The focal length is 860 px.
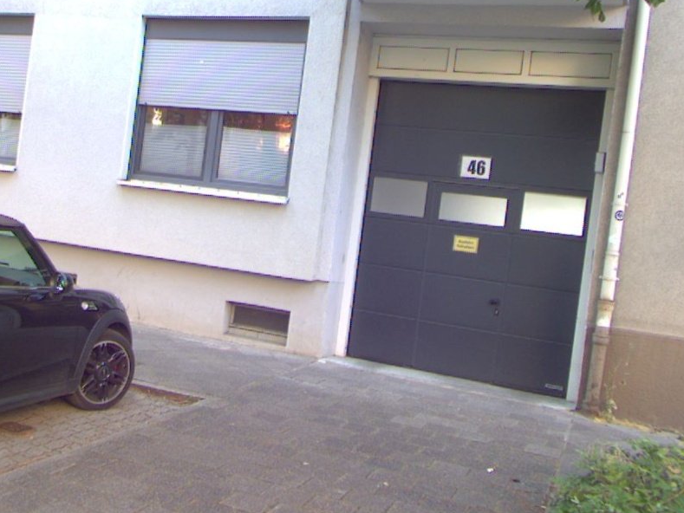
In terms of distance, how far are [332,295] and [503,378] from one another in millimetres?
1943

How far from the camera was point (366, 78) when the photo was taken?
9.49m

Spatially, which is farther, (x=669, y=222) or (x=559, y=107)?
(x=559, y=107)

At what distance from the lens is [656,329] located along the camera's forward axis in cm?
817

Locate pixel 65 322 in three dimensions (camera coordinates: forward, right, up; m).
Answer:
(5.73, -1.91, -0.44)

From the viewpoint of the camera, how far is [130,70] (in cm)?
983

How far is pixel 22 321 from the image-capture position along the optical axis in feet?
16.8

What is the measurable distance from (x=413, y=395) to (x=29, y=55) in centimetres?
626

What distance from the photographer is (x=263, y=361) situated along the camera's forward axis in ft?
28.7

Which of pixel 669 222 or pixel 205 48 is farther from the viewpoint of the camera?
pixel 205 48

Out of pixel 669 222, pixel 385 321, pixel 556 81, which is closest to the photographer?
pixel 669 222

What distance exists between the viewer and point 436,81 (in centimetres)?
941

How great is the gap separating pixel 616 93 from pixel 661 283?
1.91 m

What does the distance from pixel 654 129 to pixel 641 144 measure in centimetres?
17

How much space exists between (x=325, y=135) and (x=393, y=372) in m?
2.51

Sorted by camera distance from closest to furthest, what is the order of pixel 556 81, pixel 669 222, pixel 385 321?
pixel 669 222 < pixel 556 81 < pixel 385 321

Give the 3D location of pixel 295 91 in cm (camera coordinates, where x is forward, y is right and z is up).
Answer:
(932, -53, 173)

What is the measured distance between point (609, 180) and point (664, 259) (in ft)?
2.76

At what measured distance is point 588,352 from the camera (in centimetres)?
829

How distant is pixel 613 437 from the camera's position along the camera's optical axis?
762cm

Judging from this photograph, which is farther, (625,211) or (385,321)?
(385,321)

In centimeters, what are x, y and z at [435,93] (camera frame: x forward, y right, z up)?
(948, 100, 171)

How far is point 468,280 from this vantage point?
932 cm
